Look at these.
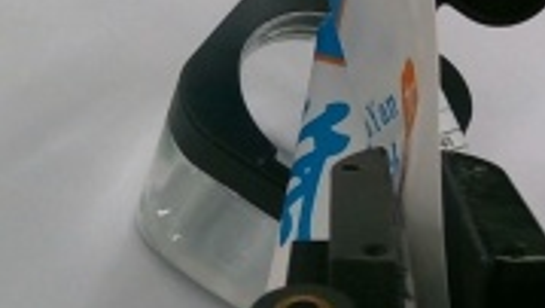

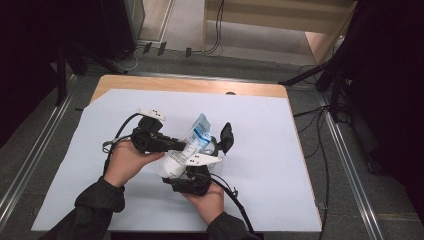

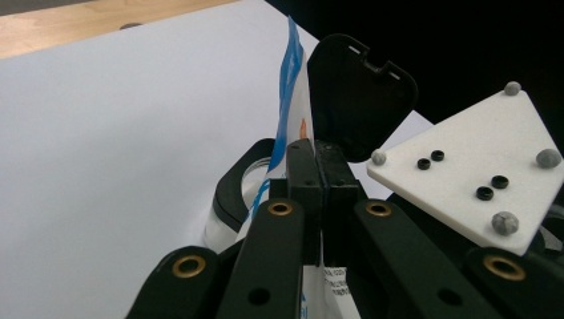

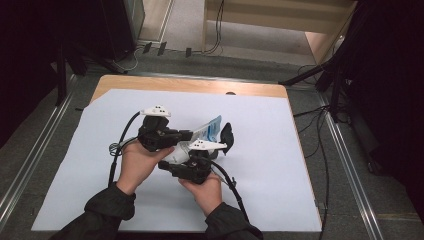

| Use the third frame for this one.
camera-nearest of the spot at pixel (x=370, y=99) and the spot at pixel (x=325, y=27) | The spot at pixel (x=370, y=99) |
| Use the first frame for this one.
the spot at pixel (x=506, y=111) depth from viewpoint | 31.9 centimeters |
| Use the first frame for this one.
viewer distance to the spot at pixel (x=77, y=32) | 26.5 centimeters |
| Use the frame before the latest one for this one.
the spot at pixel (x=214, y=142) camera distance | 29.8 centimeters |
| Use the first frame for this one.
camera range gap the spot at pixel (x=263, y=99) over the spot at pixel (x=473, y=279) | 19.8 centimeters |
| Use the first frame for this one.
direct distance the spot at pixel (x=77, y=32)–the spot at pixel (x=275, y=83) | 7.9 centimeters |
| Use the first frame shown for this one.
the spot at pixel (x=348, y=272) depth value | 7.8 centimeters |
